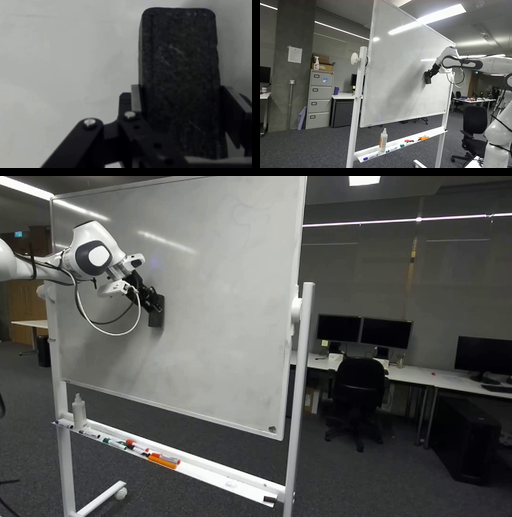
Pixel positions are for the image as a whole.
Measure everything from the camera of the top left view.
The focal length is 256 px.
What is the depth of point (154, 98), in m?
0.154
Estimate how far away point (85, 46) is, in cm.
23.1
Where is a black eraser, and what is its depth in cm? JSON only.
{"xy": [181, 54], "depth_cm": 16.2}
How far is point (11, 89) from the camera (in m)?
0.216
